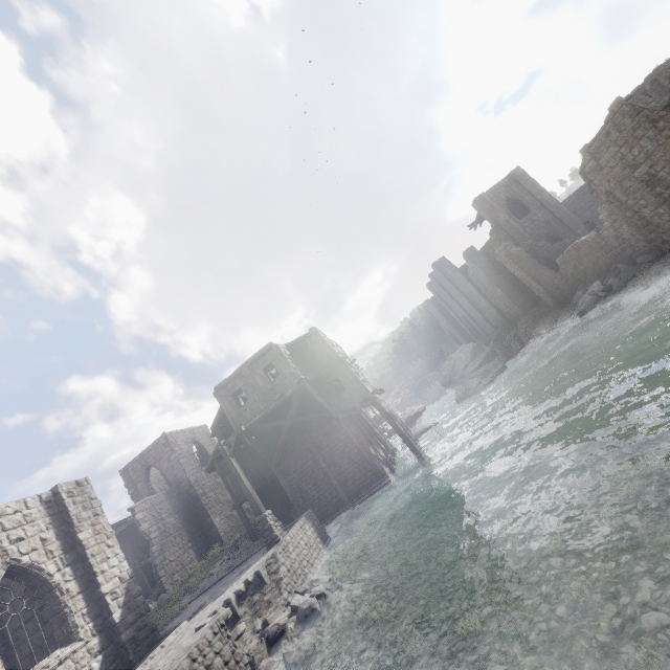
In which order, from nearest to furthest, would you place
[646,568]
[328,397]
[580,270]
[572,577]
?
[646,568] < [572,577] < [328,397] < [580,270]

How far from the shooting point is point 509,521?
24.7 ft

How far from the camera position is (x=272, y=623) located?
28.6 ft

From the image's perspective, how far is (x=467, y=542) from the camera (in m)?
7.96

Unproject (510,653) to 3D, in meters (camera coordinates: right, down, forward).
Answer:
(2.41, 4.37, 4.60)

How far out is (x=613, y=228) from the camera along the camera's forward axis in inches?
780

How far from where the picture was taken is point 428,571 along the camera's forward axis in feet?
25.9

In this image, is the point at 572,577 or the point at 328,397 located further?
the point at 328,397

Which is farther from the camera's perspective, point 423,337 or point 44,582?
point 423,337

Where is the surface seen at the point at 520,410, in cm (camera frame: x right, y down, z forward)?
(845, 345, 1523)

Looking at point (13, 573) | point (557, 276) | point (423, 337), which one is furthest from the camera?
point (423, 337)

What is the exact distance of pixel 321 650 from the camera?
24.7ft

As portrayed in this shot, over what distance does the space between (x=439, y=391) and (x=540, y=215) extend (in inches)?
993

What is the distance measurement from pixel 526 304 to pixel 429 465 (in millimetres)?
24026

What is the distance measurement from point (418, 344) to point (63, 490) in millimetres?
68778

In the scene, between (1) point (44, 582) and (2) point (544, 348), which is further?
(2) point (544, 348)

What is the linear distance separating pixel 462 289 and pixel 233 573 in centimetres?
4014

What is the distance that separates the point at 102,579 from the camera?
38.4 ft

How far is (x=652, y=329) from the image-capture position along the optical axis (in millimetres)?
12805

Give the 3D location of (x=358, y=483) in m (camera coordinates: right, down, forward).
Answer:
(1.34, 8.42, 19.05)

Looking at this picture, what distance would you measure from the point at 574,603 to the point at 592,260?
79.9ft

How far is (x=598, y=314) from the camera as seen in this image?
1972 centimetres

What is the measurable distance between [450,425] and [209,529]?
843 inches
